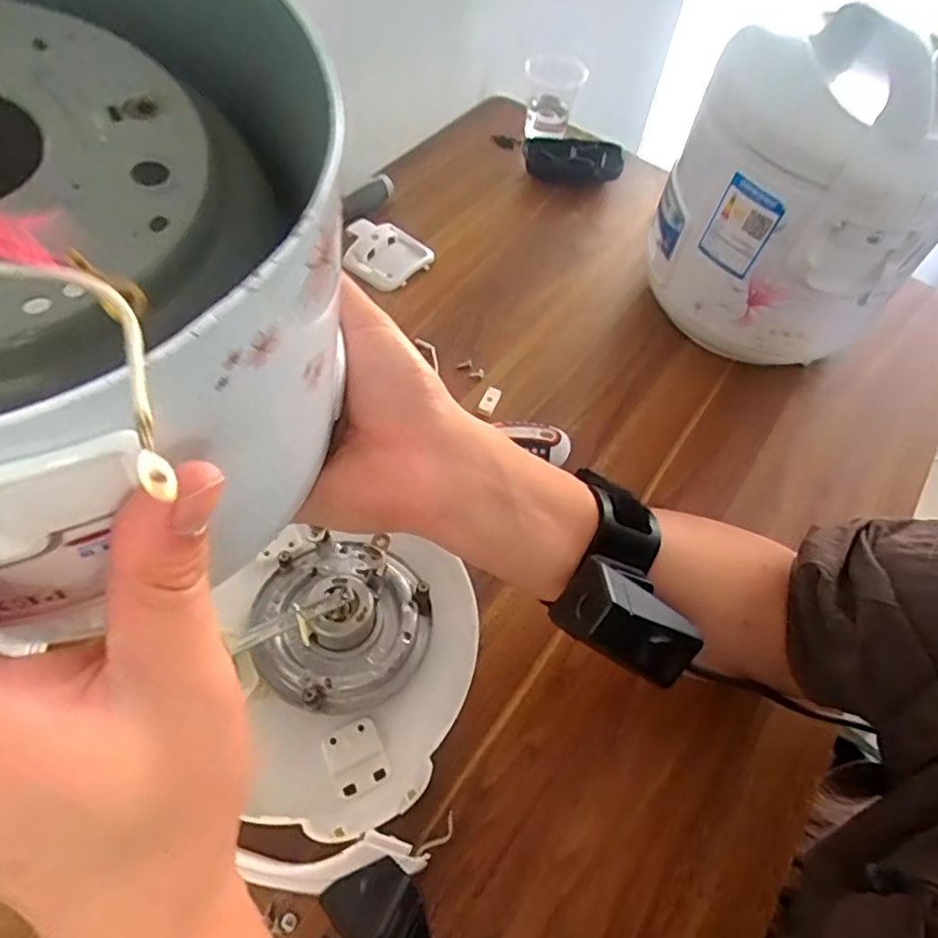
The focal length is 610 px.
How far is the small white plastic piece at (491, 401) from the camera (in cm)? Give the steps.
Opposite edges: (496, 388), (482, 414)
Actual size ≈ 2.5 cm
Apparent size = √((496 − 482)² + (414 − 388)²) = 30 px
Distance = focal length × actual size ÷ apparent size = 610 × 2.5 ÷ 30 = 50.8 cm
